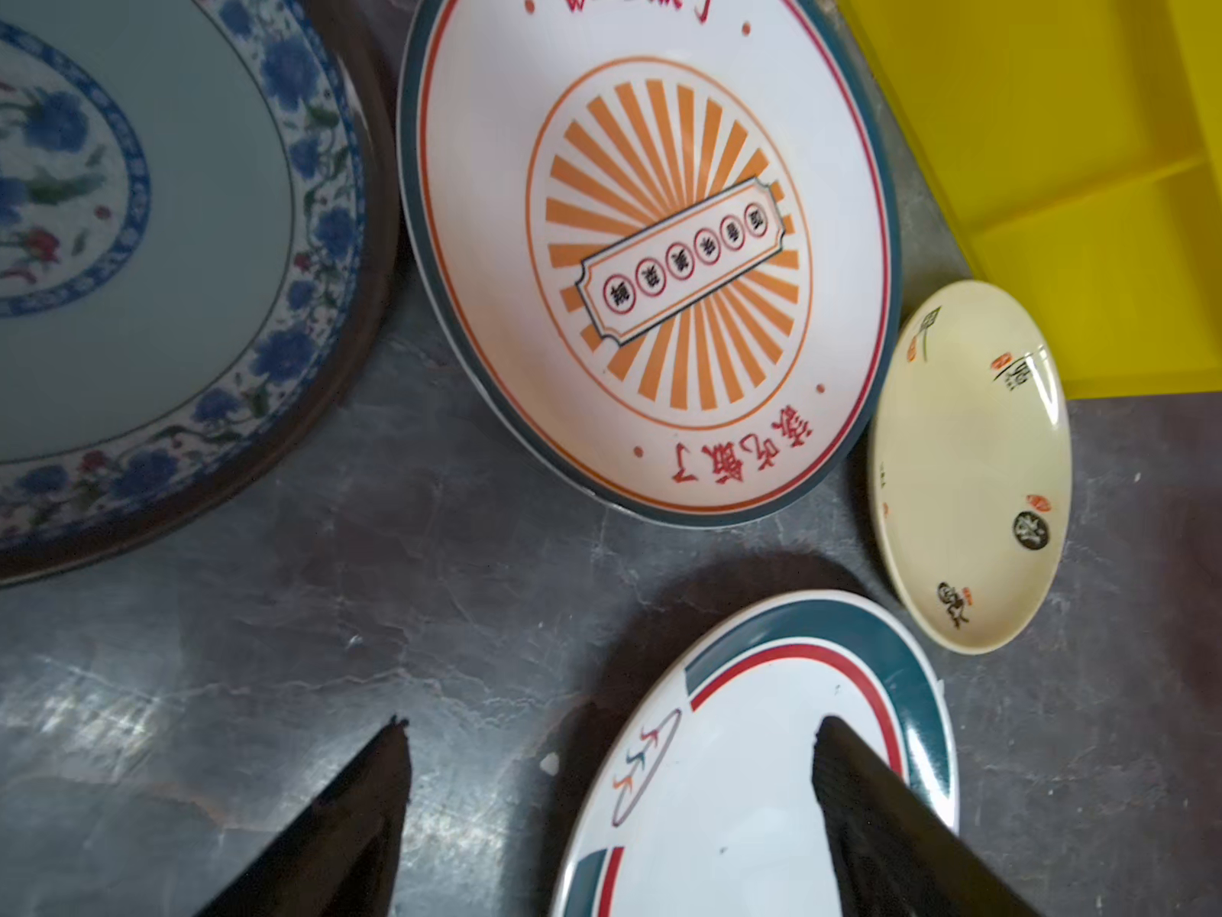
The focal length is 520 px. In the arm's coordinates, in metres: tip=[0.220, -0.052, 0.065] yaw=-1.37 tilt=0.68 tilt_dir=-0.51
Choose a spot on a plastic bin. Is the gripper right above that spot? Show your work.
Plastic bin: at (1075, 199)
Spot straight below the gripper: (511, 653)
Gap right in the image ≈ 0.211 m
Gap up in the image ≈ 0.148 m
Image right, in the arm's axes = (cos(yaw), sin(yaw)) = (cos(-1.37), sin(-1.37)) = (0.199, -0.980)
Image up, in the arm's axes = (-sin(yaw), cos(yaw)) = (0.980, 0.199)
Move = gap right × image right + gap up × image up = 0.211 × (0.199, -0.980) + 0.148 × (0.980, 0.199) = (0.187, -0.177) m
New position = tip + move = (0.220, -0.052) + (0.187, -0.177) = (0.407, -0.229) m
Length of the move = √(0.187² + (-0.177)²) = 0.257 m
Lined up (within 0.02 m)? 0.257 ≥ 0.02, so no
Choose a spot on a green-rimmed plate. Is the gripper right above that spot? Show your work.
Green-rimmed plate: at (725, 801)
Spot straight below the gripper: (511, 653)
Gap right in the image ≈ 0.074 m
Gap up in the image ≈ -0.058 m
Image right, in the arm's axes = (cos(yaw), sin(yaw)) = (cos(-1.37), sin(-1.37)) = (0.199, -0.980)
Image up, in the arm's axes = (-sin(yaw), cos(yaw)) = (0.980, 0.199)
Move = gap right × image right + gap up × image up = 0.074 × (0.199, -0.980) + (-0.058) × (0.980, 0.199) = (-0.042, -0.084) m
New position = tip + move = (0.220, -0.052) + (-0.042, -0.084) = (0.178, -0.136) m
Length of the move = √((-0.042)² + (-0.084)²) = 0.094 m
Lined up (within 0.02 m)? 0.094 ≥ 0.02, so no
